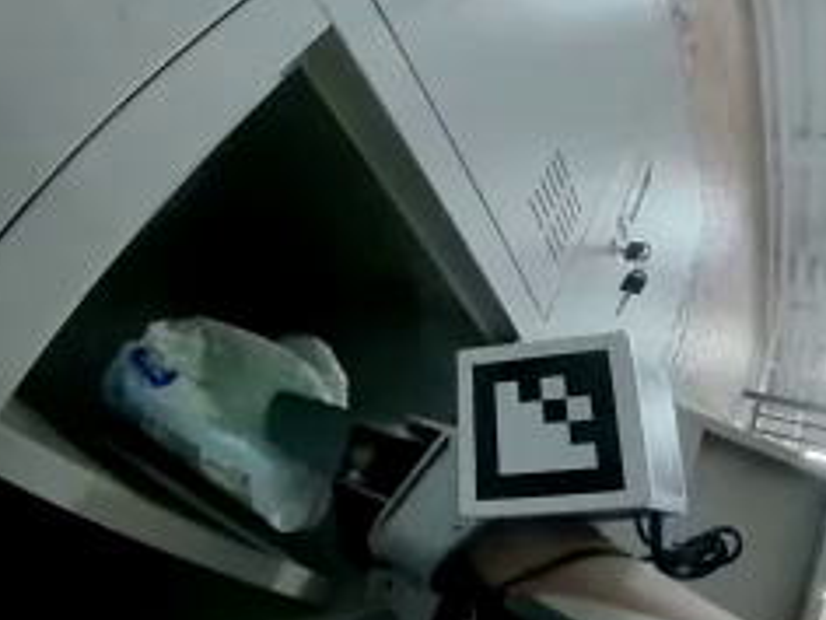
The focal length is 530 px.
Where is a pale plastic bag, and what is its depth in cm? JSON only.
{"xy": [204, 387], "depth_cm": 28.4}
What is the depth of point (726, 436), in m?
0.342
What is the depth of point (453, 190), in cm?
29.7
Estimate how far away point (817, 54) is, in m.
3.045
